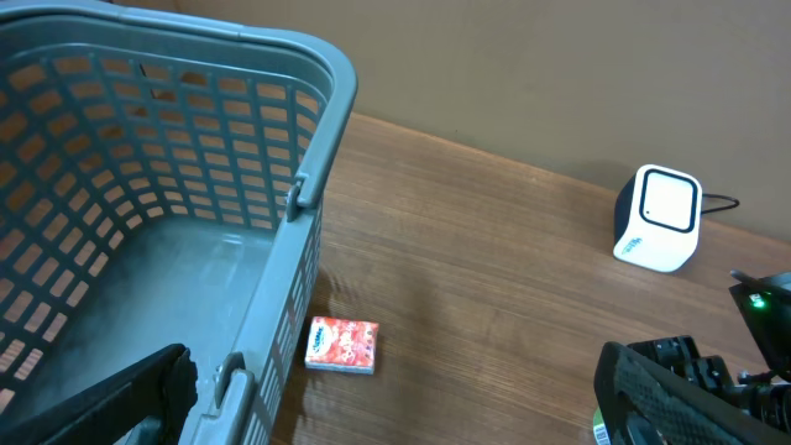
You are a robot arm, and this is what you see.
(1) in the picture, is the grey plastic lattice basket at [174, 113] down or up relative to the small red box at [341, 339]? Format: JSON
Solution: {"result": "up"}
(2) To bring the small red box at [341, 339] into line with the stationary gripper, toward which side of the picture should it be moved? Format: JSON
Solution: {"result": "right"}
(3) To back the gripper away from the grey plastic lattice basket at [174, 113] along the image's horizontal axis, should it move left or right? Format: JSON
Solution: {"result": "right"}
